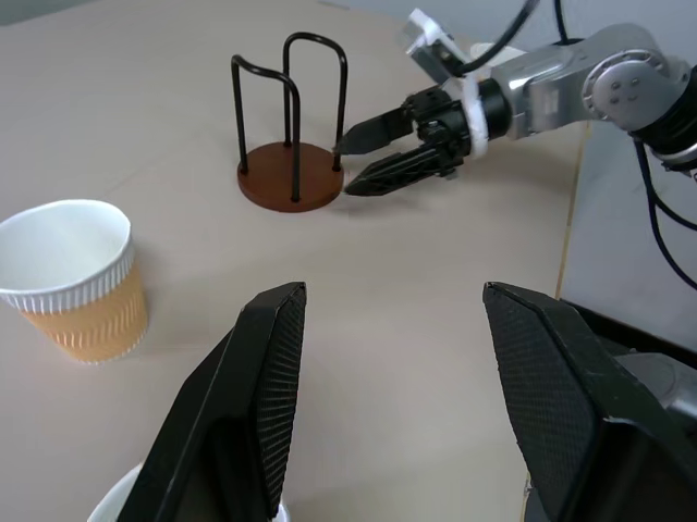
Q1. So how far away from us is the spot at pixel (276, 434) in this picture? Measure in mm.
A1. Approximately 73 mm.

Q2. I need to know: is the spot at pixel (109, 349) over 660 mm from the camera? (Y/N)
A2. N.

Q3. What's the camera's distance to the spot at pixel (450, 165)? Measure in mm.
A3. Approximately 345 mm.

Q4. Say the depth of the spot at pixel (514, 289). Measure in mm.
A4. Approximately 94 mm.

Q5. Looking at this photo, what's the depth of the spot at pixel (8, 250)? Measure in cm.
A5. Approximately 24.0 cm.

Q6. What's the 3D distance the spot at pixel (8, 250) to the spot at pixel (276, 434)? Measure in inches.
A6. Approximately 9.8 in.

